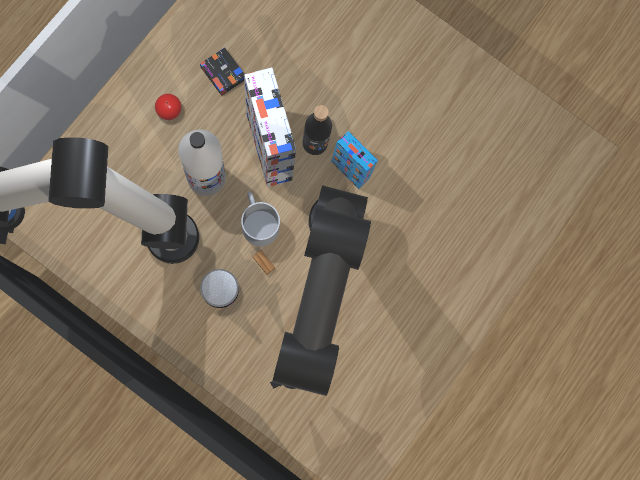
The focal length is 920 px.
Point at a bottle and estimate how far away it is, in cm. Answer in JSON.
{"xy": [202, 162], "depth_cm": 187.4}
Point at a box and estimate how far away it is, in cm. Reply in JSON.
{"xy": [353, 160], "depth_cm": 199.6}
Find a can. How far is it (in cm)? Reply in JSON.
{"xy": [219, 288], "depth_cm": 204.9}
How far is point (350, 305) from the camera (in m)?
2.096
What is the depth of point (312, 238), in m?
1.660
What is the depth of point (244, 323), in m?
2.074
